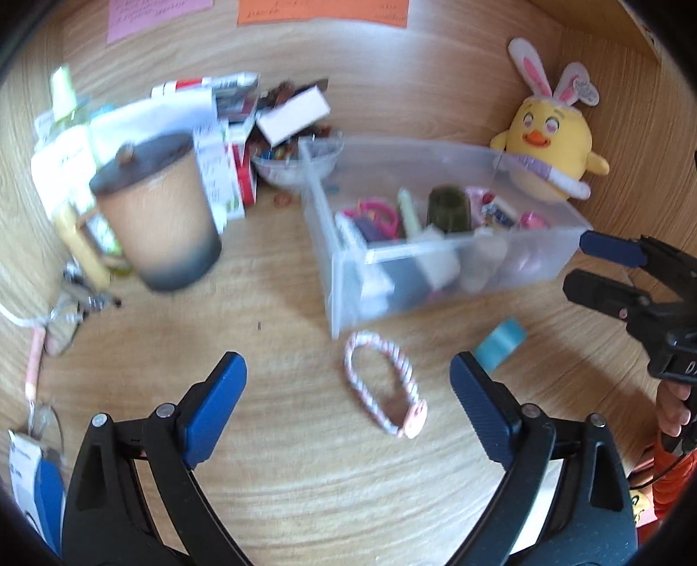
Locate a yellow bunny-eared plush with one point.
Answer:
[549, 150]

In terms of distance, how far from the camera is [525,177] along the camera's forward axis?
248mm

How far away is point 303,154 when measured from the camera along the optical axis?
195 mm

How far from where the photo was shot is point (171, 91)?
19.7cm

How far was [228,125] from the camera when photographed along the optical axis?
0.626 feet

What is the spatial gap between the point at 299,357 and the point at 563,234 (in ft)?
0.741

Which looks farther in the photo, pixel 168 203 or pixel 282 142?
pixel 282 142

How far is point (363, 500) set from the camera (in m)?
0.110

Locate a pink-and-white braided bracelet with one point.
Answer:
(379, 383)

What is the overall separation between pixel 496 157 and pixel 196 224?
33.6cm

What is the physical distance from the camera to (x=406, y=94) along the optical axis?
300mm

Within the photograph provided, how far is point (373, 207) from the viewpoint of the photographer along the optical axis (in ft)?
0.872

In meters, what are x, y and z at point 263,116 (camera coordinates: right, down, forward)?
(-0.085, -0.166, 0.221)

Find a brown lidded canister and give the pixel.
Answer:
(159, 227)

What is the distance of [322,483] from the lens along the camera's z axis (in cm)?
11.6

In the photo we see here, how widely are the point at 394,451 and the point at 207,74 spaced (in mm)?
405

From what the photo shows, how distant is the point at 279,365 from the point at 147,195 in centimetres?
14.1

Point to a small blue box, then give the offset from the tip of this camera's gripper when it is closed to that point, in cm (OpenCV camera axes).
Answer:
(501, 342), offset (9.5, 0.3, 1.4)

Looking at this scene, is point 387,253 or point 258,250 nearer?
point 387,253

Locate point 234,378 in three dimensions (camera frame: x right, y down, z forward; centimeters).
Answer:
(-4.5, 3.8, 9.5)

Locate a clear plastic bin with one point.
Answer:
[436, 153]

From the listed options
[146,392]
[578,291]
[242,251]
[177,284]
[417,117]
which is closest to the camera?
[578,291]
